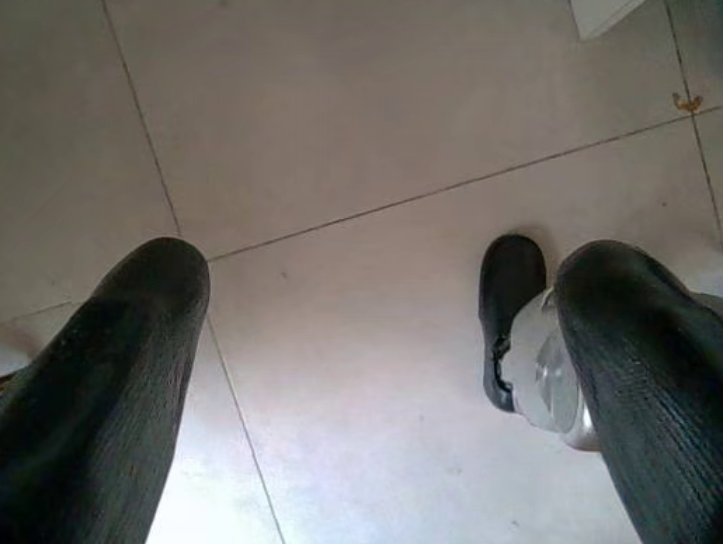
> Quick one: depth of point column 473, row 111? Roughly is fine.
The camera is 602mm from point column 473, row 111.
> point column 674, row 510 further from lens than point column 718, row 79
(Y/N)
N.
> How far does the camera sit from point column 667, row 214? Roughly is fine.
That's 608mm.
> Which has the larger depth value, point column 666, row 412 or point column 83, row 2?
Probably point column 83, row 2.
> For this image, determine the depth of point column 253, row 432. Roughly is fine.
Its depth is about 692mm.
